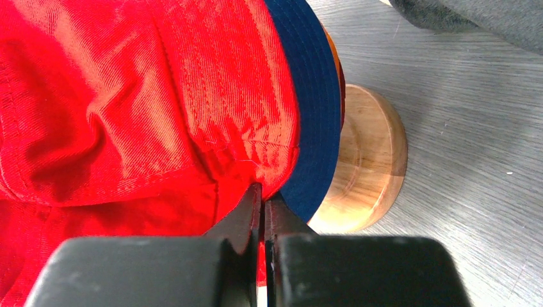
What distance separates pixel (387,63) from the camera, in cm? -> roughly 26.5 cm
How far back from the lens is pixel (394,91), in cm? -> roughly 25.5 cm
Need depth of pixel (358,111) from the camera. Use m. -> roughly 0.251 m
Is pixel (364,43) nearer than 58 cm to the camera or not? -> yep
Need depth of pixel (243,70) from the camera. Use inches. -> roughly 4.5 in
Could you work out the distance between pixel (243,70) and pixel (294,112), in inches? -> roughly 1.1 in
